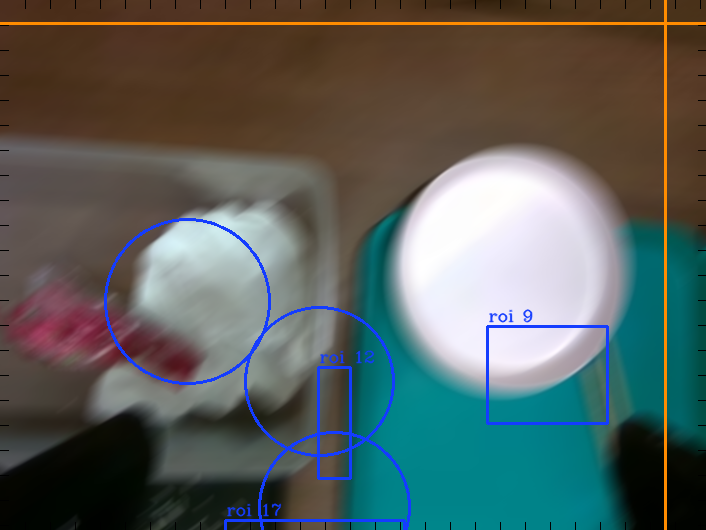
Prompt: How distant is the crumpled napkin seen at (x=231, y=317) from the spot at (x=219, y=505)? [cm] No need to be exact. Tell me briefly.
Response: I'd say 14 centimeters.

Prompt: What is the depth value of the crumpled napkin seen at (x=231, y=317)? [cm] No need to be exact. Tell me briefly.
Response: Estimated at 35 centimeters.

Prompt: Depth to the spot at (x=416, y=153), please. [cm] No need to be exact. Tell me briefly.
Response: Roughly 40 centimeters from the viewpoint.

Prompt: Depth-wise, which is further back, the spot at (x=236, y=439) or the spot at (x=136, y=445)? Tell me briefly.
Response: The spot at (x=236, y=439) is farther.

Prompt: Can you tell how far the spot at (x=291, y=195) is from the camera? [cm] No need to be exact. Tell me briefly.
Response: Estimated at 34 centimeters.

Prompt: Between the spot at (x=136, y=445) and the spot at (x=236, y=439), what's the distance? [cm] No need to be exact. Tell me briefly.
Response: The distance is about 27 centimeters.

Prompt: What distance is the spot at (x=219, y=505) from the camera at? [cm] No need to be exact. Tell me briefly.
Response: Roughly 35 centimeters from the viewpoint.

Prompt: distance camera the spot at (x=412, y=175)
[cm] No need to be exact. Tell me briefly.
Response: Approximately 40 centimeters.

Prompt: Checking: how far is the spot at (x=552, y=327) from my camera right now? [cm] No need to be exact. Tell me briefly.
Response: 38 centimeters, roughly.

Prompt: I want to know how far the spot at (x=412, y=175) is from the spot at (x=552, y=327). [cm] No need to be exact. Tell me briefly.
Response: Just about 17 centimeters.

